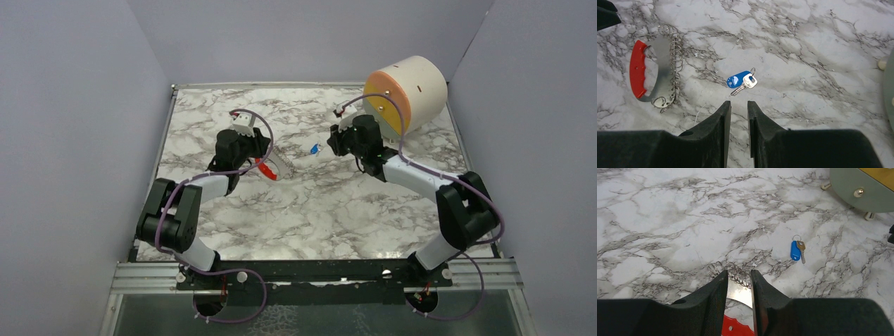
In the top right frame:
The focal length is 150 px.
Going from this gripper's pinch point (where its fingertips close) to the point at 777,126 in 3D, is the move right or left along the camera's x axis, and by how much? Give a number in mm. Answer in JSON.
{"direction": "right", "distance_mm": 25}

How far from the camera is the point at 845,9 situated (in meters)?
0.309

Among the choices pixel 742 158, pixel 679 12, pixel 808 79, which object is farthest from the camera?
pixel 679 12

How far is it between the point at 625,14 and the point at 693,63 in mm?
202

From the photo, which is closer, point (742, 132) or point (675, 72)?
point (742, 132)

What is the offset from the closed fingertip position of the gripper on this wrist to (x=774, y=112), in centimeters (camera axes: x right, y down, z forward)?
(5.5, 3.0, 11.4)

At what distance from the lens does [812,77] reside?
0.276 meters

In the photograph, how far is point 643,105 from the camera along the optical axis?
277 mm

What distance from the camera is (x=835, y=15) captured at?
0.306 m

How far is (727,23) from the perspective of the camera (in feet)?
1.022

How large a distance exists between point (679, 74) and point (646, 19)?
0.507 feet

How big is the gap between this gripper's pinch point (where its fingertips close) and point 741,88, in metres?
0.128

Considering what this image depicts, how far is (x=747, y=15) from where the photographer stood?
315 mm

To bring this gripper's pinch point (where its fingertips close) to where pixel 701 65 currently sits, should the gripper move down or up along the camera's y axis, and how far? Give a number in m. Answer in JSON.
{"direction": "up", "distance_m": 0.056}

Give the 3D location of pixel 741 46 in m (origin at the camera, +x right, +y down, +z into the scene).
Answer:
(-0.009, -0.074, 0.297)

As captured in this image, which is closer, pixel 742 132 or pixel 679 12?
pixel 742 132

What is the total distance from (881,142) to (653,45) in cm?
44.9

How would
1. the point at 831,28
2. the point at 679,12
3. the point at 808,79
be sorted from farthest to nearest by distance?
the point at 679,12, the point at 831,28, the point at 808,79

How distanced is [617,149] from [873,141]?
32.8 cm

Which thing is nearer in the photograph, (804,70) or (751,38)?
(804,70)

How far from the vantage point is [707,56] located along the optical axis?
0.295m

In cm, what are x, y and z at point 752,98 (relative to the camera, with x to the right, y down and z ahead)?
(1.1, 2.3, 27.1)

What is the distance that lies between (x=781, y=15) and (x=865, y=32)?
0.549 feet

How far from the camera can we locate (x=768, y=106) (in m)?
0.267

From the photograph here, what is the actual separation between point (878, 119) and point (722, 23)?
0.334 m

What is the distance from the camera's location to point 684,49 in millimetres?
301

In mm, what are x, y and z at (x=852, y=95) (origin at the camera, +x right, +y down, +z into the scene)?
(185, 18, 265)
